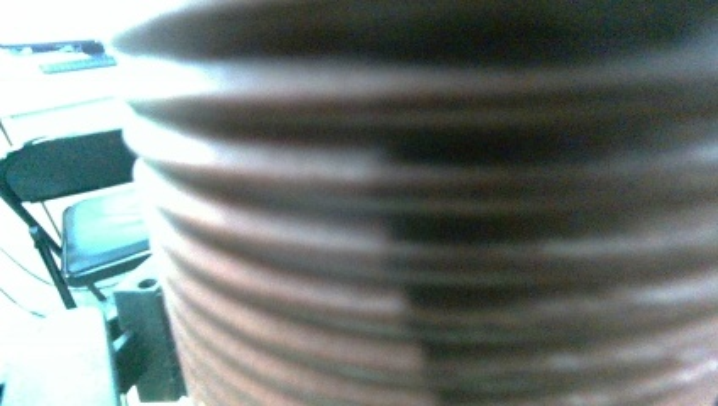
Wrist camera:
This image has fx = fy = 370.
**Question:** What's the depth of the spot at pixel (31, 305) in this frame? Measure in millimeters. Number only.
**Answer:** 1193

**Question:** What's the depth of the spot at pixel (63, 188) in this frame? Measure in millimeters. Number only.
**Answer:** 815

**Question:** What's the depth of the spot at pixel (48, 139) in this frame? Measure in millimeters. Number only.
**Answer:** 724

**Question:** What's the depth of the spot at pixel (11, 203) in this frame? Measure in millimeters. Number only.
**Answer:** 772

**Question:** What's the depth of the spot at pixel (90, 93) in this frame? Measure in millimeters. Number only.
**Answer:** 1247

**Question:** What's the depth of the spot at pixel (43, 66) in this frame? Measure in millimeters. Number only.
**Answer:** 1263

